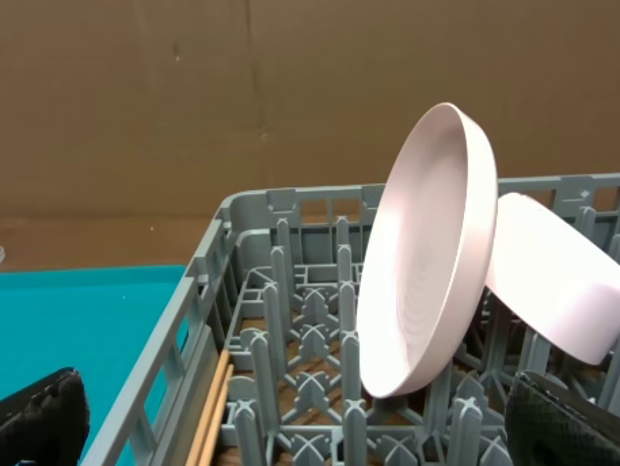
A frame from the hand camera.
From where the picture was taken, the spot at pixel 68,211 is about 0.684 m away.
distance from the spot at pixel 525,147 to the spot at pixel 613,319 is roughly 0.369 m
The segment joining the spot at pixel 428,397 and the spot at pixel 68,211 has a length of 0.627 m.
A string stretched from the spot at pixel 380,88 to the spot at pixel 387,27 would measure 0.070 m.
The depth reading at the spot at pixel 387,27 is 0.525 m.
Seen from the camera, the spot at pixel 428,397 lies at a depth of 0.277 m.
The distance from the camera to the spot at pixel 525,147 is 0.568 m.
